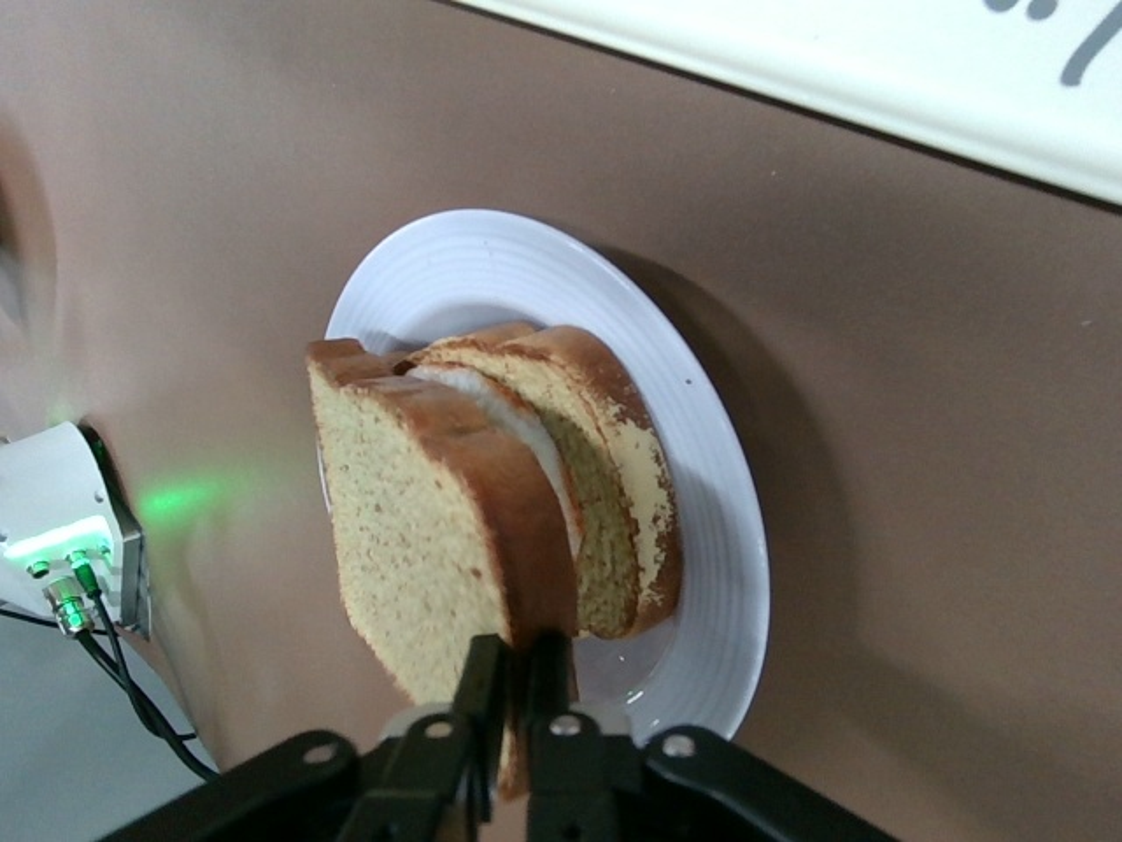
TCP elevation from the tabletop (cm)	9.0
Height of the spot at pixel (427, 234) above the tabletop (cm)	3.1
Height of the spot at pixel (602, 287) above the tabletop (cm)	2.9
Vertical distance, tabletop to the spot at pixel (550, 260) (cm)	2.9
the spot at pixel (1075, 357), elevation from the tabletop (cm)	0.0
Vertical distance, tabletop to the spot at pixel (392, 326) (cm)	3.0
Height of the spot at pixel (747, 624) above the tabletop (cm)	3.0
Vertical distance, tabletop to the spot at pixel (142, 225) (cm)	0.0
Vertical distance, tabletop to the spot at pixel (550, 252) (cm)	2.9
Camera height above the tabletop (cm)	18.9
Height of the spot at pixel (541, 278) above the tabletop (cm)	2.9
